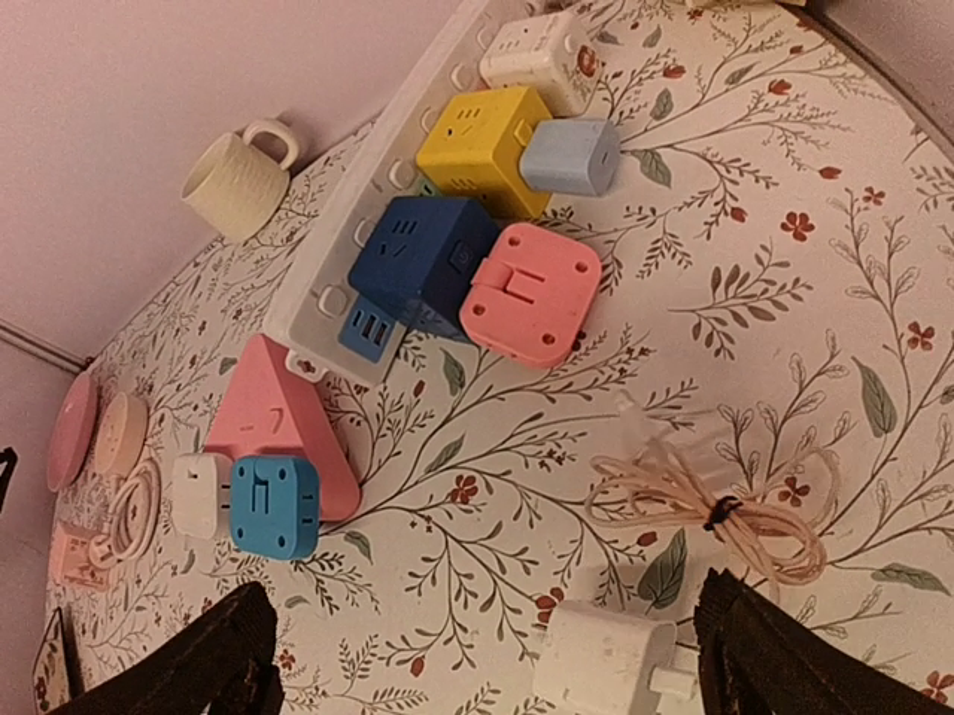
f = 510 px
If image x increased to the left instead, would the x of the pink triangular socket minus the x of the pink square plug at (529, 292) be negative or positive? Positive.
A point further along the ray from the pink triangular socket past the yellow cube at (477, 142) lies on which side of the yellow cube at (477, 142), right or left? Right.
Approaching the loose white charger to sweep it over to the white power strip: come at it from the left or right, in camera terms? Right.
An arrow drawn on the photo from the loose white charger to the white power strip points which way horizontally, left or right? Left.
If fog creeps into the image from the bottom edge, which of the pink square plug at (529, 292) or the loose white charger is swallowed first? The loose white charger.
